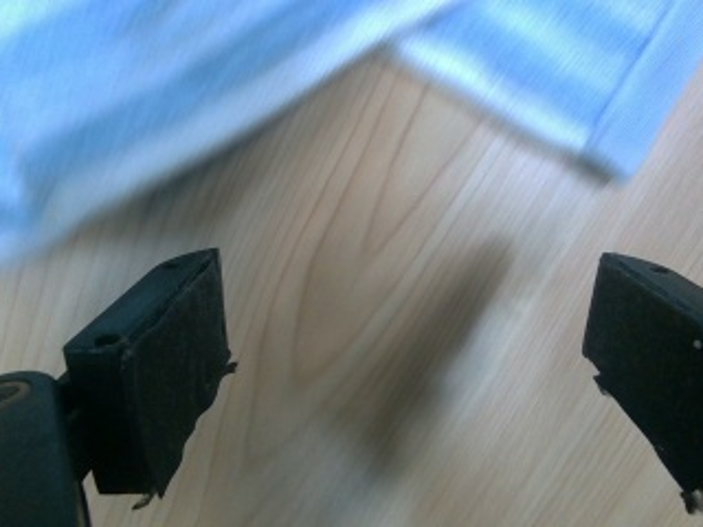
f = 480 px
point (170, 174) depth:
0.13m.
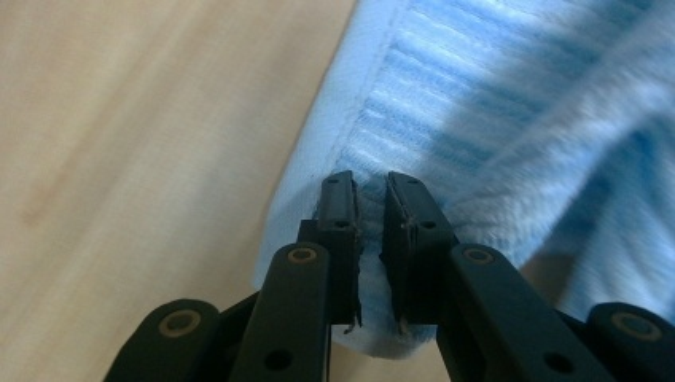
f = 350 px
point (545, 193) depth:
0.09m.
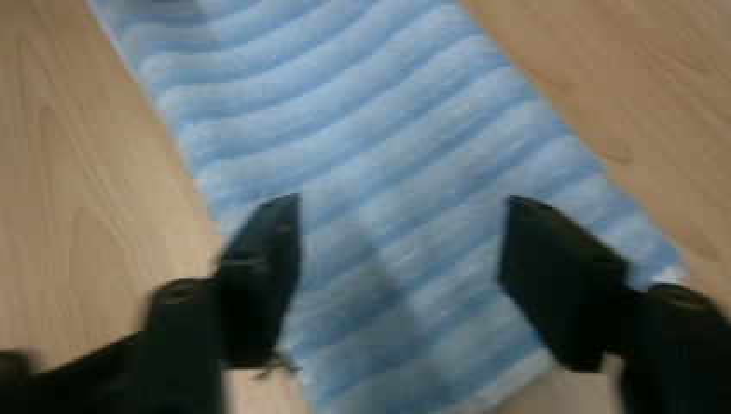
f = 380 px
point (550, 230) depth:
0.08m.
